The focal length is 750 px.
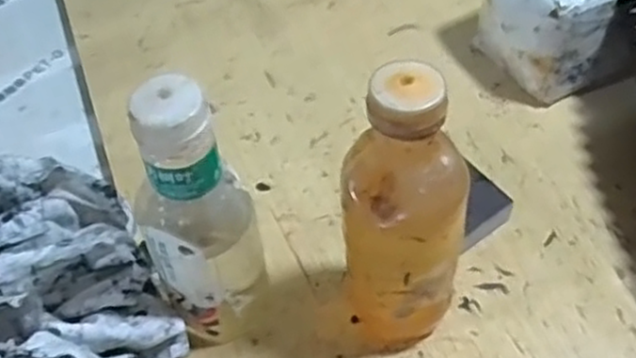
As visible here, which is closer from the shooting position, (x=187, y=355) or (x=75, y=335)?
(x=75, y=335)

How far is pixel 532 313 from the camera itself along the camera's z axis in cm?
52.2

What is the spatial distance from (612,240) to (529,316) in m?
0.094

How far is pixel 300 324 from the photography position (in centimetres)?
51.9

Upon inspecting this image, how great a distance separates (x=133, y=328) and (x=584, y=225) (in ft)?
1.103

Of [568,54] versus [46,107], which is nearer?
[568,54]

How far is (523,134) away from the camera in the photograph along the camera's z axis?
0.625 meters

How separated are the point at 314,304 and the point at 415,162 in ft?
0.581

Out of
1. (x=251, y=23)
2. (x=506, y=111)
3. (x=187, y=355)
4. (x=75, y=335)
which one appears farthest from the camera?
(x=251, y=23)

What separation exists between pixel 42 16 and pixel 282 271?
0.396m

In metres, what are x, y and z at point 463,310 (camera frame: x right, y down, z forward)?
(0.102, 0.092, 0.524)

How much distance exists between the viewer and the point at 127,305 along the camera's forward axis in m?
0.469

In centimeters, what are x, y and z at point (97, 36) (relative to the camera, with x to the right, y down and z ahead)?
(-20.8, -13.5, 71.3)

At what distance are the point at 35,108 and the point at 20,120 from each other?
0.017m

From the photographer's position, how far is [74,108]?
0.682 m

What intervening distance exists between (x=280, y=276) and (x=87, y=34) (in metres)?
0.333

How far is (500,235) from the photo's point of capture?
56.0 centimetres

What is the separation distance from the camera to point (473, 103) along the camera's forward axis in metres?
0.648

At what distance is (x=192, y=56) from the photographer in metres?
0.693

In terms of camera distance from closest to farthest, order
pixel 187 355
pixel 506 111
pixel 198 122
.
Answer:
pixel 198 122 < pixel 187 355 < pixel 506 111

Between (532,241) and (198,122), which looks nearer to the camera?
(198,122)

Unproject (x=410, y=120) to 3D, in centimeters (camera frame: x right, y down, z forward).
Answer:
(4.5, -2.9, 36.2)

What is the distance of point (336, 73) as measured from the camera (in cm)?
66.5
